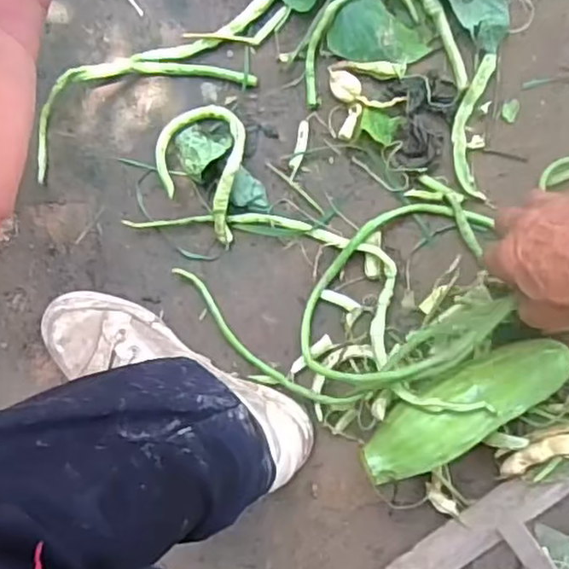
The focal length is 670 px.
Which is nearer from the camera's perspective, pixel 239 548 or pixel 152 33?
pixel 152 33

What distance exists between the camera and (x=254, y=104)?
542 millimetres

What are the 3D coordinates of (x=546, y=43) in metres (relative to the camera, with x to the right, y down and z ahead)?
(0.201, -0.186, 0.528)

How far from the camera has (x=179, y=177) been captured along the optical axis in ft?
1.806

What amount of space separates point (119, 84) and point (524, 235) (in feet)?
1.088

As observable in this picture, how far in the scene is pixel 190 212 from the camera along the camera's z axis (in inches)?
21.98

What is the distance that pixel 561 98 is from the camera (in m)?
0.531

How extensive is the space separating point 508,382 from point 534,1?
0.290m

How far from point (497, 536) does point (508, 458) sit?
2.50 inches

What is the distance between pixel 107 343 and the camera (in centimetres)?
53.7

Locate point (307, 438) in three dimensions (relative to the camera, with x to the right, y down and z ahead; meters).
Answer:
(0.019, 0.128, 0.557)

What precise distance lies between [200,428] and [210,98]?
26.6 centimetres

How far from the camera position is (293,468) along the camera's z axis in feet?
1.748

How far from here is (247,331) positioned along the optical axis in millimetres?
569

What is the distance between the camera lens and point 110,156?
551 millimetres

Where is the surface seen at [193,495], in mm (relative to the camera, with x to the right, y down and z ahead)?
(-56, 128, 406)

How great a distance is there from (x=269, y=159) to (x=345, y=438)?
242 millimetres

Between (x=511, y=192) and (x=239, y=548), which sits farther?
(x=239, y=548)

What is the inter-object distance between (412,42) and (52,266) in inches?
13.81

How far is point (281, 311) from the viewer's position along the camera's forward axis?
568mm

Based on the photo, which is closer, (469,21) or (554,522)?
(469,21)
